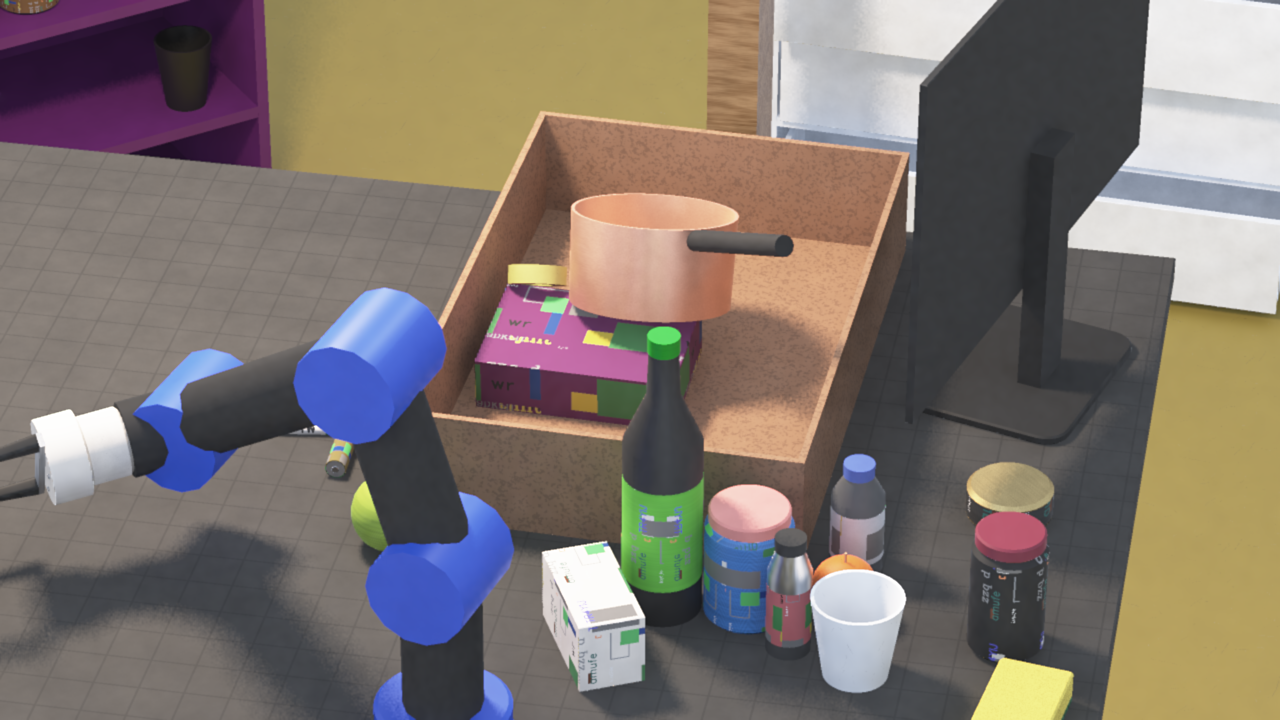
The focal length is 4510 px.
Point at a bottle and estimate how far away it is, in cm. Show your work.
Pixel: (663, 493)
Edge pixels: (622, 476), (703, 476)
Size in the image = 703 - 622 = 81 px
True size ≈ 7.5 cm
Distance = focal length · true size / size in the image = 4510 · 7.5 / 81 = 417.6 cm
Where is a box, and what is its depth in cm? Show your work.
Pixel: (570, 358)
Edge pixels: (482, 343), (694, 369)
Size in the image = √((694 - 482)² + (369 - 343)²) = 214 px
True size ≈ 21.5 cm
Distance = focal length · true size / size in the image = 4510 · 21.5 / 214 = 453.1 cm
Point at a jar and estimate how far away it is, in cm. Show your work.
Pixel: (1008, 587)
Edge pixels: (1004, 657), (1012, 511)
Size in the image = √((1012 - 1004)² + (657 - 511)²) = 146 px
True size ≈ 13.7 cm
Distance = focal length · true size / size in the image = 4510 · 13.7 / 146 = 423.2 cm
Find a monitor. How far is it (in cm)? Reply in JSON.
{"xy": [1014, 210], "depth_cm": 444.5}
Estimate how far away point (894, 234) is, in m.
4.717
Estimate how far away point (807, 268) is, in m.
4.786
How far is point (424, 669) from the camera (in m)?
4.030
